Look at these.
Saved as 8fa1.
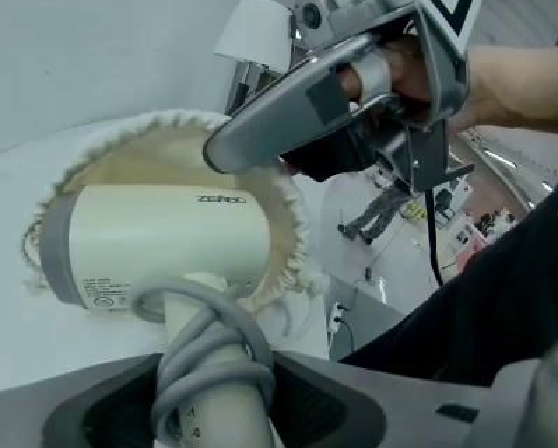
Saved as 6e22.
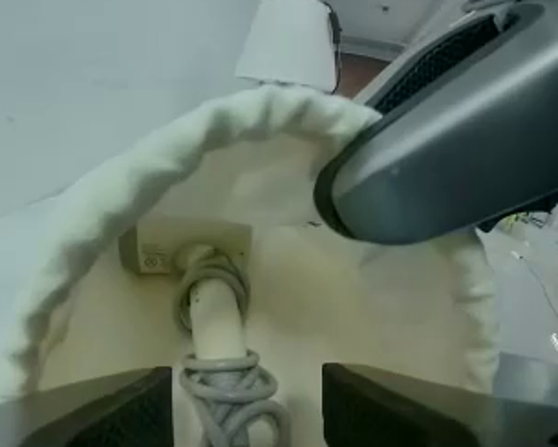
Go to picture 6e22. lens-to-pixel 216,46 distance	689 millimetres
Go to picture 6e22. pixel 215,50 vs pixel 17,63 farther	Pixel 215,50
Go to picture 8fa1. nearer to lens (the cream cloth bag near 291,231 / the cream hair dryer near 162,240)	The cream hair dryer
